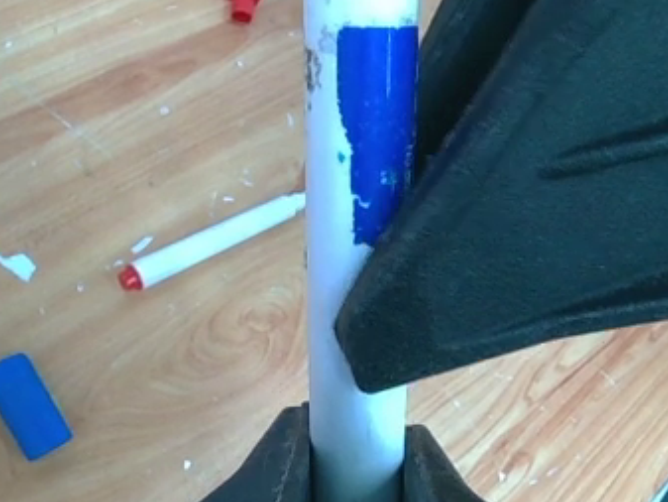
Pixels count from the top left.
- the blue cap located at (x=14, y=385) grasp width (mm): 15
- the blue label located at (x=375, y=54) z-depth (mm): 92
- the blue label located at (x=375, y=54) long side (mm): 26
